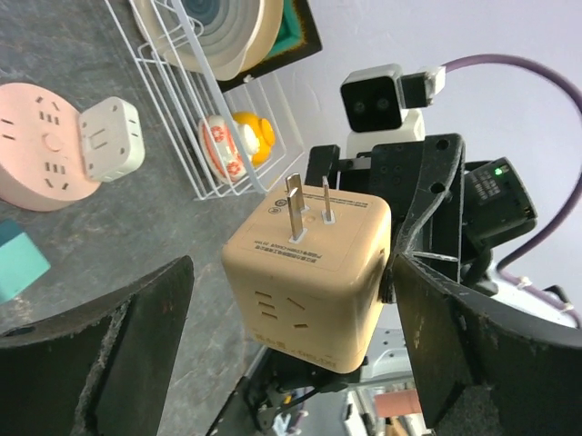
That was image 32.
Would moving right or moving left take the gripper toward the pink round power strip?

left

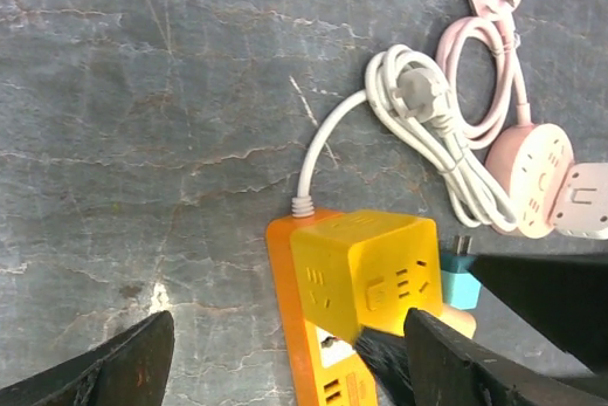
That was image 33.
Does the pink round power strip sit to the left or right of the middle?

right

